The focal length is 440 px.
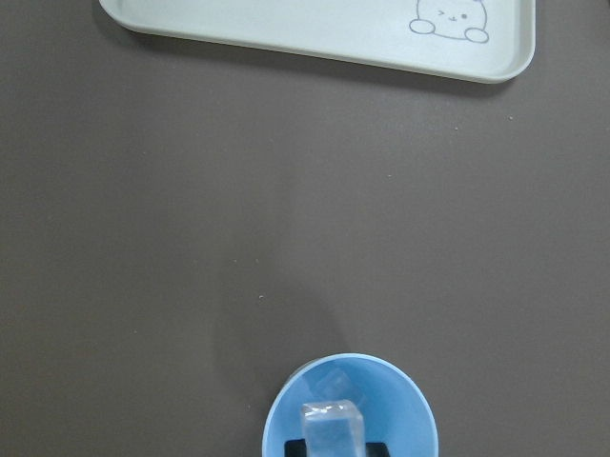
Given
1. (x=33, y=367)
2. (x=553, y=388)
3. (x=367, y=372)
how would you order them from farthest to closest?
1. (x=553, y=388)
2. (x=33, y=367)
3. (x=367, y=372)

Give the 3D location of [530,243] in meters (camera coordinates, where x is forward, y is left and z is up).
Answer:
(0.298, -0.151, -0.008)

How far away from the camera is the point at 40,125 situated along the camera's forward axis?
28.4 centimetres

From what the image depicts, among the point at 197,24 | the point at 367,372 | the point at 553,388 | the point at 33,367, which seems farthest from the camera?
the point at 197,24

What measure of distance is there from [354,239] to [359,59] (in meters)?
0.125

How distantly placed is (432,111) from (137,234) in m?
0.214

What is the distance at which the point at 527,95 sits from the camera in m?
0.319

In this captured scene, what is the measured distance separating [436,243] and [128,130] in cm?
21.4

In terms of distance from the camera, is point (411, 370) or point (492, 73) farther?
point (492, 73)

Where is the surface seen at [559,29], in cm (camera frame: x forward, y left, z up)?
(33.2, -19.1, 15.2)

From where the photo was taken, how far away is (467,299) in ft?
0.944

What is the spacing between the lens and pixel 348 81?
30.9 centimetres

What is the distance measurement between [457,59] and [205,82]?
0.587 feet

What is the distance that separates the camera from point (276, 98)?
301 millimetres

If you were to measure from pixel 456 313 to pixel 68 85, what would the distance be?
293mm

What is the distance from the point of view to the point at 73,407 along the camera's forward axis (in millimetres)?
255

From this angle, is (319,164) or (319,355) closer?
(319,355)

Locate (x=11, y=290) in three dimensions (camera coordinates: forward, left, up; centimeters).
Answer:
(26.4, 17.6, -3.6)

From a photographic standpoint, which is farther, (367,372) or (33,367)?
(33,367)

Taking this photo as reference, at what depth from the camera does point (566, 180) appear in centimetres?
30.9

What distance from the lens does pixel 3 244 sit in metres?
0.268

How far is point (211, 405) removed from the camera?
26.2cm

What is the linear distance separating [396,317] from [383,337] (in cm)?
1.5
